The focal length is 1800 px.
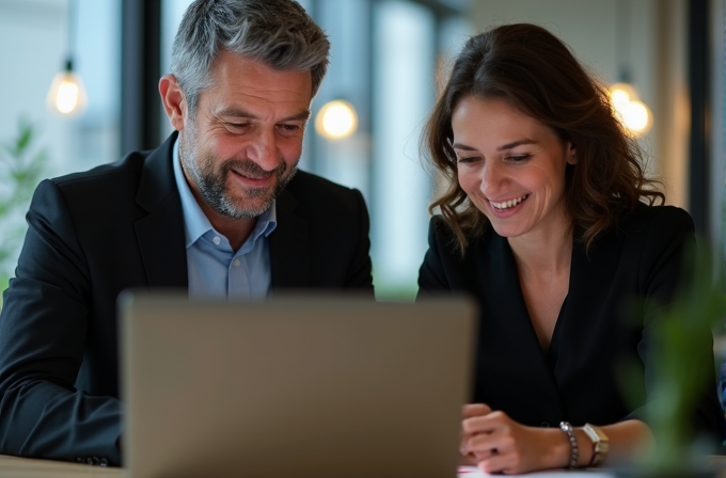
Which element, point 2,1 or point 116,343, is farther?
point 2,1

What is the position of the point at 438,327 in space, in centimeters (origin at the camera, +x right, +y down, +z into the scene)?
(10, 12, 235)

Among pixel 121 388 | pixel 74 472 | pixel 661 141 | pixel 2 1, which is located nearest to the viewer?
pixel 74 472

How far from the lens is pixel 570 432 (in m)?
3.22

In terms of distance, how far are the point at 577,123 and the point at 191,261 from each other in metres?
0.97

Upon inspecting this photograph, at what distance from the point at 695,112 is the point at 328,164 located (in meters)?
3.37

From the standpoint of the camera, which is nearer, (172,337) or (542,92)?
(172,337)

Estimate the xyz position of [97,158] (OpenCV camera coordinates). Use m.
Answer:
(-1.30, -0.40, 8.80)

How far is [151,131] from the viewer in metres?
8.40

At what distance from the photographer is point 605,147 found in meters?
4.27

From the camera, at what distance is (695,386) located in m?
2.20

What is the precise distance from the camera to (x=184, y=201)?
429 centimetres

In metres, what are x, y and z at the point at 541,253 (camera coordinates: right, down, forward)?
(0.43, 0.04, 4.37)

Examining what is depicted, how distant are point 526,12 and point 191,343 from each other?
10871 mm

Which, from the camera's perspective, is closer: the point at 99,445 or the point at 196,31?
the point at 99,445

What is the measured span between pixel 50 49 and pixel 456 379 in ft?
19.5

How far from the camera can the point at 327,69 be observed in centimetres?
443

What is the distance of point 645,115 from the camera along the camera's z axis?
9.36 metres

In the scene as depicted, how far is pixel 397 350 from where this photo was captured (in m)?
2.35

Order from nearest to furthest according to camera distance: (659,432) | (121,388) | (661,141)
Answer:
(659,432) → (121,388) → (661,141)

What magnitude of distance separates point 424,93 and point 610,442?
12.7m

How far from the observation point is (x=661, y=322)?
3.72 meters

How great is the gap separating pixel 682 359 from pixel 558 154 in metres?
2.06
